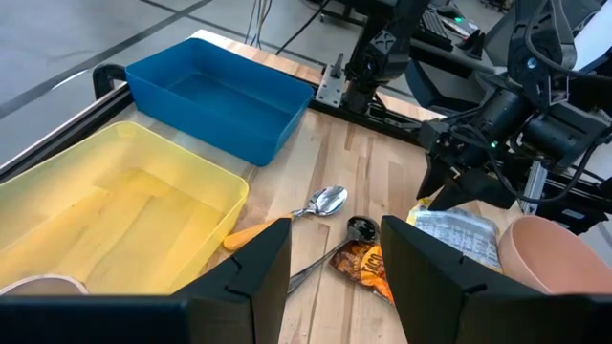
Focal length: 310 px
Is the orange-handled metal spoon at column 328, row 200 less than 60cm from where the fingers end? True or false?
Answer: true
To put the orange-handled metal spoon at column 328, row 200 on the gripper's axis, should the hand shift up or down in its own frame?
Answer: down
